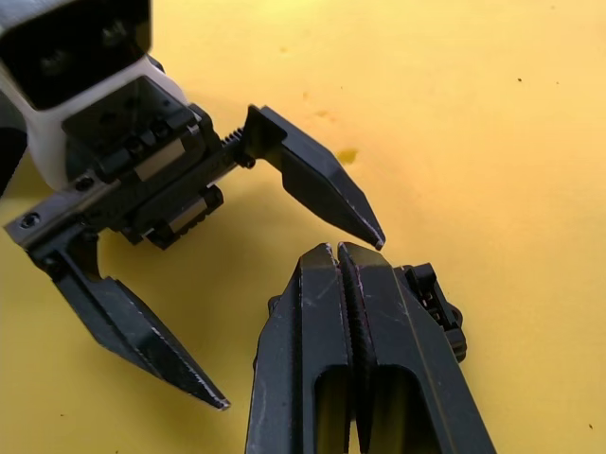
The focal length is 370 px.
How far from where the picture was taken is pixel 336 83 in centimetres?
23.6

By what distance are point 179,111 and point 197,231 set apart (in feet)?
0.195

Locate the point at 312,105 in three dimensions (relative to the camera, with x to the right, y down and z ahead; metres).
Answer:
(0.006, -0.072, 0.224)

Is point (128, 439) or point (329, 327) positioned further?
point (128, 439)

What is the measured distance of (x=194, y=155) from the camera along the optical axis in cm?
14.5

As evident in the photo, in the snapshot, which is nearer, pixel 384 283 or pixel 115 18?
pixel 384 283

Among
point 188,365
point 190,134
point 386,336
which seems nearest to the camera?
point 386,336

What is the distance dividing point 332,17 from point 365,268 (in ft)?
0.857

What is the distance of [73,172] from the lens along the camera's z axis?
0.454 feet

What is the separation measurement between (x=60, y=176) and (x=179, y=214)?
0.046 m

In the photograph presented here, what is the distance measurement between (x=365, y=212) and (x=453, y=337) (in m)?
0.056

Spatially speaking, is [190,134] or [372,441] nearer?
[372,441]

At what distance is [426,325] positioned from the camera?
66mm

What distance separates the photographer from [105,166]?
12.1 centimetres

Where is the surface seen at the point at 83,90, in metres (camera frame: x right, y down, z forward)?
(-0.072, -0.044, 0.120)

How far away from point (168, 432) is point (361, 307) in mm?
99

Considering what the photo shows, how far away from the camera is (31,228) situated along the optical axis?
0.115 metres

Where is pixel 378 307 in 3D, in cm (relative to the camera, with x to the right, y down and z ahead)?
(1.4, 1.5, 6.8)

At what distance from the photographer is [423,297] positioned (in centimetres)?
14.3

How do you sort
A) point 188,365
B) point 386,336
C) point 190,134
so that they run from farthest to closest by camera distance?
1. point 190,134
2. point 188,365
3. point 386,336

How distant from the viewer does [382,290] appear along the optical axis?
7.2cm

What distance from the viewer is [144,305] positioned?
0.119 metres

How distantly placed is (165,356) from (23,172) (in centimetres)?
15.5
